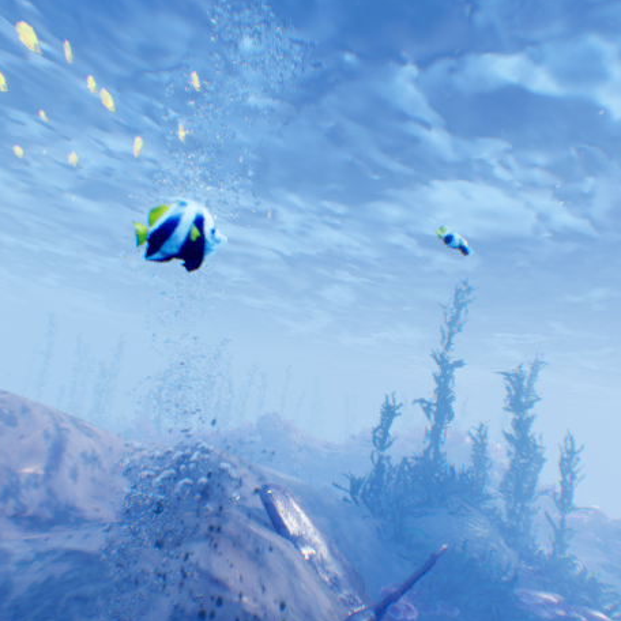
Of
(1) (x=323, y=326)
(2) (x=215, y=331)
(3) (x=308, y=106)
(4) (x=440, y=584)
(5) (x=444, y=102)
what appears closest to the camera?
(4) (x=440, y=584)

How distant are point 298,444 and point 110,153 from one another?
16.2 m

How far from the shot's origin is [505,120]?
12.9 m

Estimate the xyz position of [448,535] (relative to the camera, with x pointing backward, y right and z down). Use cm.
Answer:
(-1097, 359, 592)

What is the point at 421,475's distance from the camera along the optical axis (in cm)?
1254

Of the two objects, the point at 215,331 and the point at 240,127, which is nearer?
the point at 240,127

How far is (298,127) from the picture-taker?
14524 mm

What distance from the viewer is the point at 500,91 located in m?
12.0

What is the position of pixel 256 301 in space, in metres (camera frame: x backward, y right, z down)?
(-37.23, -4.67, -0.57)

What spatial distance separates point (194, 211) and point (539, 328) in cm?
3360

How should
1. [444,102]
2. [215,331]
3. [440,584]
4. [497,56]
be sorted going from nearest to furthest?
1. [440,584]
2. [497,56]
3. [444,102]
4. [215,331]

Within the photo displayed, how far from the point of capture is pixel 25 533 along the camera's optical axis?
6.02 m

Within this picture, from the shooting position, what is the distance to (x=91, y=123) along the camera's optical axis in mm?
16056

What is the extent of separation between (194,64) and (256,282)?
19747 mm

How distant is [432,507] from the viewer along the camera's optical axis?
11726 mm

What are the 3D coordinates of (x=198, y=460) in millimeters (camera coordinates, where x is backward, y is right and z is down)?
(-9691, -2619, 3515)

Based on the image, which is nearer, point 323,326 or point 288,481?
point 288,481

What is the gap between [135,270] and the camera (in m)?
33.9

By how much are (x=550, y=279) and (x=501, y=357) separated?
2166 centimetres

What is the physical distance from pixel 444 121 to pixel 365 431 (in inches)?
761

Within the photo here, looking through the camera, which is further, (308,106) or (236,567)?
(308,106)

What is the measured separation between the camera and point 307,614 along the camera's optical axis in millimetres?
5063

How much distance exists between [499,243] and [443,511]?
41.6 ft
